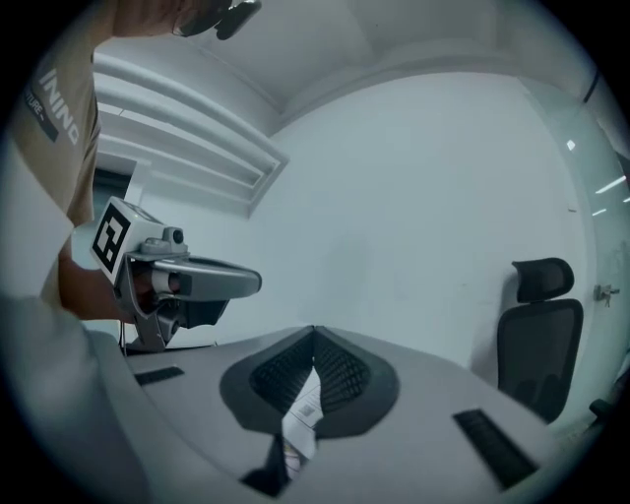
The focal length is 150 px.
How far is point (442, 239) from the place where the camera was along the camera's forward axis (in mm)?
535

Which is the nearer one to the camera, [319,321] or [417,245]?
[417,245]

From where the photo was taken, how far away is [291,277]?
38.22 inches

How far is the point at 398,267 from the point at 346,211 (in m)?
0.40

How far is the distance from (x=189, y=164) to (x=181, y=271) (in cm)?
138.8

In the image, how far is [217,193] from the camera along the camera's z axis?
1097 millimetres

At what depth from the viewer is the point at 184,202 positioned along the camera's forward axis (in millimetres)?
892

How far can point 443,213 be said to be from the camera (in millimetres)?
537

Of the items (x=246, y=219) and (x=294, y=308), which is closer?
(x=294, y=308)

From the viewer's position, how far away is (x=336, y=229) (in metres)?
0.82

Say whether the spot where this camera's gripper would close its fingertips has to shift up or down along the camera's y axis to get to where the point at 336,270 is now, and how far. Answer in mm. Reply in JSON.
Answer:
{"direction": "down", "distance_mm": 50}

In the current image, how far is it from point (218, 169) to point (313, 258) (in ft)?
3.83

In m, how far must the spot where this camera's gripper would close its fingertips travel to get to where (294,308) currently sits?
0.90

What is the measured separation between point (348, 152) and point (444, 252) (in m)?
0.78

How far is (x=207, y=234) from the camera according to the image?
3.450 feet

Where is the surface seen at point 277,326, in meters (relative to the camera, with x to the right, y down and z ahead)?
(-0.292, 0.554, 1.010)

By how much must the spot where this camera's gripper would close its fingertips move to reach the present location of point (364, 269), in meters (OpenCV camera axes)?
(0.247, 0.036, 0.612)

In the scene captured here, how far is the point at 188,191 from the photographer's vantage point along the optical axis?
0.91 metres

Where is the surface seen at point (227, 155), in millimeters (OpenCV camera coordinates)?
(-770, -837, 1044)

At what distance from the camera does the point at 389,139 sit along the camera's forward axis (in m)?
0.68

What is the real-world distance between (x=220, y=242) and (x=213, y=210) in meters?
0.29

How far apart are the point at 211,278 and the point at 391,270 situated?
69.6 cm

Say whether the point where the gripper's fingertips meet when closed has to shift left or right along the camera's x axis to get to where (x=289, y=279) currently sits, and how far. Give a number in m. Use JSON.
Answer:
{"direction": "left", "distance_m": 0.173}

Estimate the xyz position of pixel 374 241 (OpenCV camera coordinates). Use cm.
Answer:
(28.6, -4.8, 70.4)

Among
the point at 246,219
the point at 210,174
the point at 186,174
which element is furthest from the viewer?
the point at 246,219

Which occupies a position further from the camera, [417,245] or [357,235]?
[357,235]

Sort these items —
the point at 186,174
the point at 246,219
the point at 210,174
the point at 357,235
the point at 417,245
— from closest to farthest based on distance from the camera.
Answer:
1. the point at 417,245
2. the point at 357,235
3. the point at 186,174
4. the point at 210,174
5. the point at 246,219
